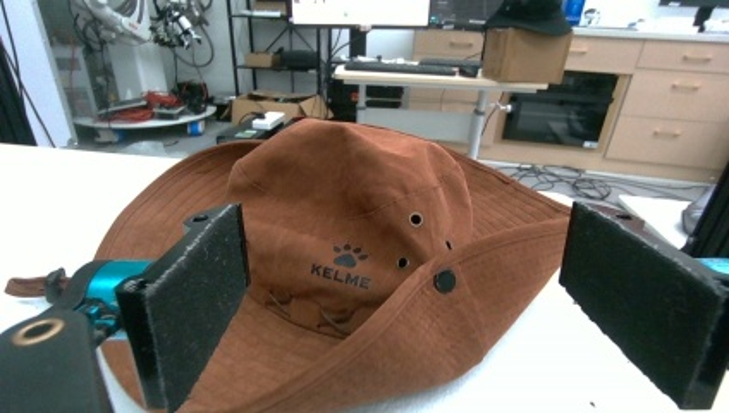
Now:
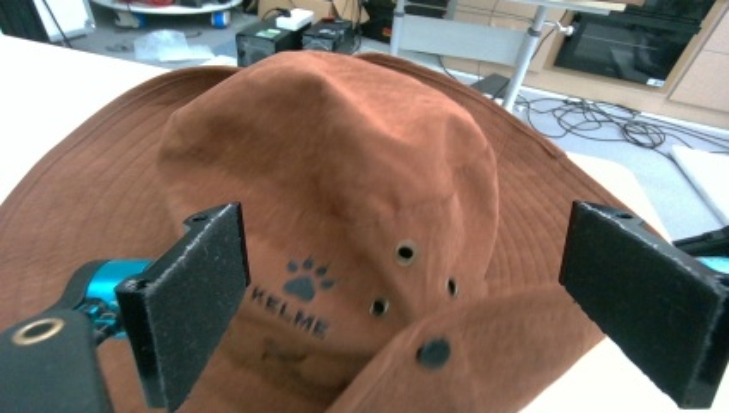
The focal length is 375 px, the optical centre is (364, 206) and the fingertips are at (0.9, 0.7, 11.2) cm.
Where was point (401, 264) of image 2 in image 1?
[414, 225]
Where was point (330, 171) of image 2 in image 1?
[356, 181]
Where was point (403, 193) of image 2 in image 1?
[408, 183]
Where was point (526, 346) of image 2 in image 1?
[504, 272]
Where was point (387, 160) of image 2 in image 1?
[395, 166]
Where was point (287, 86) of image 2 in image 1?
[320, 133]
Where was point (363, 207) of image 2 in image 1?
[383, 195]
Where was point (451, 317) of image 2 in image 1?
[452, 254]
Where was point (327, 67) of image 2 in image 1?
[342, 124]
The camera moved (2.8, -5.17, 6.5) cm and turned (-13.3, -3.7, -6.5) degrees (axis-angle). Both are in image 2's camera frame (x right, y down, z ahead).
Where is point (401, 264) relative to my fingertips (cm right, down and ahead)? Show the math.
Match in image 1: (414, 225)
Lens distortion: small
Corrected for the turn = (414, 225) rotated by (13.3, 3.7, 6.5) degrees = (442, 144)
Disparity in y = 144 - 264 = -120 px
Pixels from centre = 144 - 206 = -62 px
Depth = (focal length * move down - pixels from centre * move ahead) / disparity = (375 * (-5.17) - (-62) * 6.5) / (-120) = (-1938.75 - (-403)) / (-120) = -1535.75 / (-120) = 12.8 cm
Right of the camera = (x - centre x) * depth / focal length = (401 - 364) * 12.8 / 375 = 1.3 cm
Down from the camera = (y - centre y) * depth / focal length = (264 - 206) * 12.8 / 375 = 2.0 cm
From the fingertips = (right, down, depth) - fingertips = (1.3, 2.0, 12.8) - (0.9, 0.7, 11.2) = (0.4, 1.3, 1.6) cm
Is that point where the fingertips would close? maybe
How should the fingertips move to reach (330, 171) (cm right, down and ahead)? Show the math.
Match in image 1: (356, 181)
Lens distortion: small
Corrected for the turn = (356, 181) rotated by (13.3, 3.7, 6.5) degrees = (389, 91)
Disparity in y = 91 - 171 = -80 px
Pixels from centre = 91 - 206 = -115 px
Depth = (focal length * move down - pixels from centre * move ahead) / disparity = (375 * (-5.17) - (-115) * 6.5) / (-80) = (-1938.75 - (-747.5)) / (-80) = -1191.25 / (-80) = 14.9 cm
Right of the camera = (x - centre x) * depth / focal length = (330 - 364) * 14.9 / 375 = -1.4 cm
Down from the camera = (y - centre y) * depth / focal length = (171 - 206) * 14.9 / 375 = -1.4 cm
From the fingertips = (right, down, depth) - fingertips = (-1.4, -1.4, 14.9) - (0.9, 0.7, 11.2) = (-2.3, -2.1, 3.7) cm
Is that point where the fingertips would close? no
